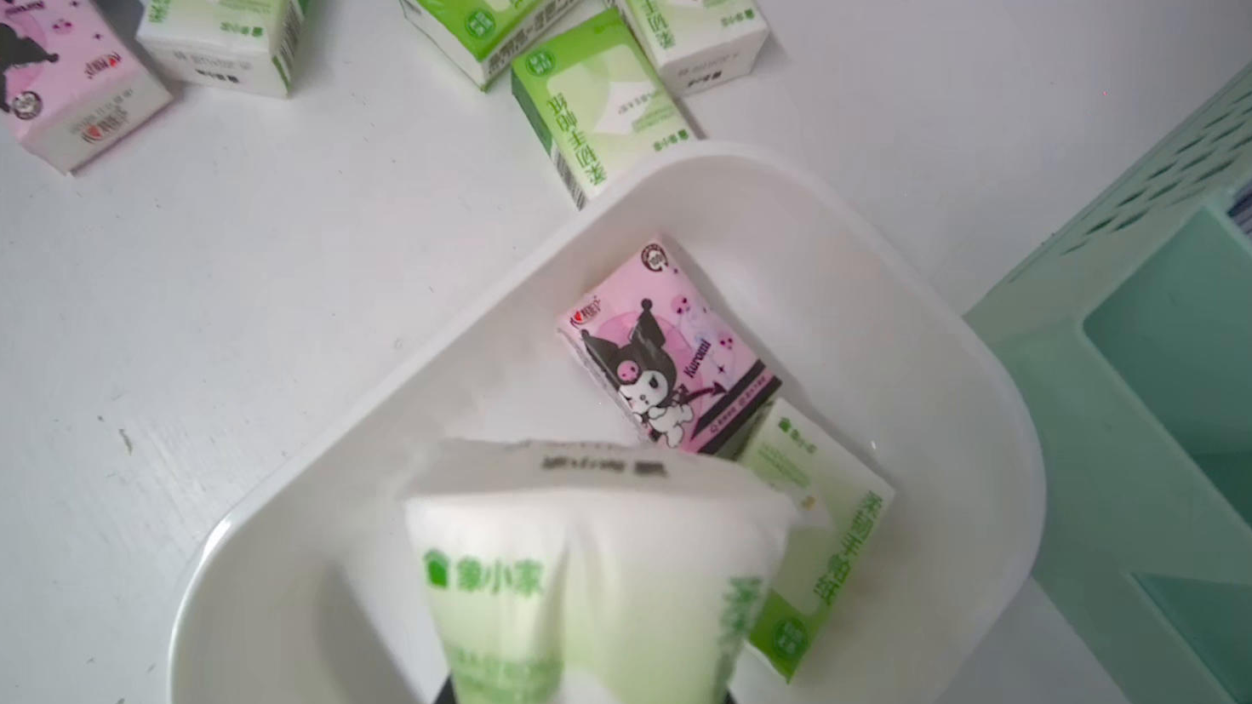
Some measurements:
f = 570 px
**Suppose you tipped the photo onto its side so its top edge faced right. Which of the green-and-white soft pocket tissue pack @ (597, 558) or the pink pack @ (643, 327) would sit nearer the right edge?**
The pink pack

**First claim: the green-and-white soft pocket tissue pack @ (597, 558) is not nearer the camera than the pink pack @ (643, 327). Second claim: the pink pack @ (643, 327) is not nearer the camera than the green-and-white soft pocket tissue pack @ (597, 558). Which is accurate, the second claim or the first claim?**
The second claim

